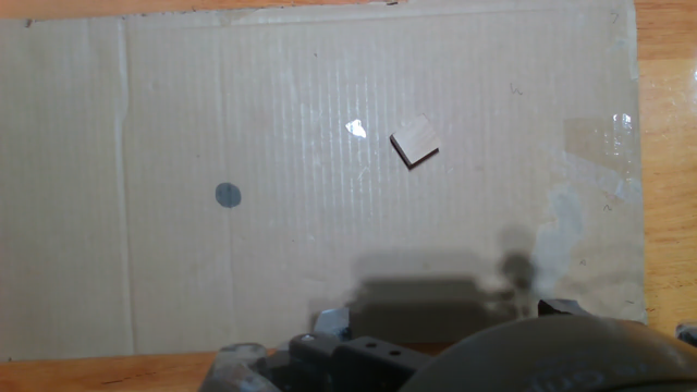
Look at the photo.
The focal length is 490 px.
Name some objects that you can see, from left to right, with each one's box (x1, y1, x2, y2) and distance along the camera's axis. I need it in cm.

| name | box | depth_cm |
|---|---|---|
| beige cardboard sheet | [0, 0, 645, 360] | 41.8 |
| wooden square block | [391, 114, 440, 169] | 38.8 |

